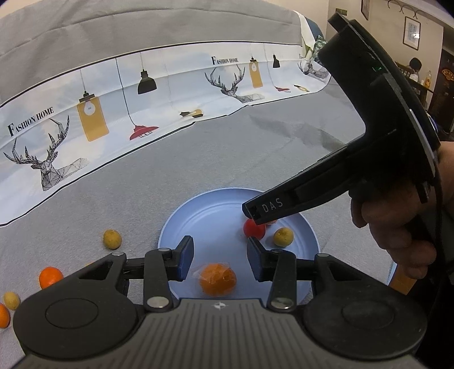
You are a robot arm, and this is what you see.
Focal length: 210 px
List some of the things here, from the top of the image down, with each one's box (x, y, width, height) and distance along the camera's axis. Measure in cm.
1. bottle: [249, 57, 14, 31]; 75.4 cm
2. bottle: [77, 91, 32, 51]; 45.5 cm
3. blue plate: [158, 188, 162, 116]; 30.3 cm
4. red tomato: [243, 219, 23, 21]; 26.8 cm
5. yellow-green round fruit: [273, 227, 21, 20]; 26.1 cm
6. yellow-green round fruit: [103, 229, 19, 21]; 25.6 cm
7. orange fruit: [199, 263, 38, 34]; 20.4 cm

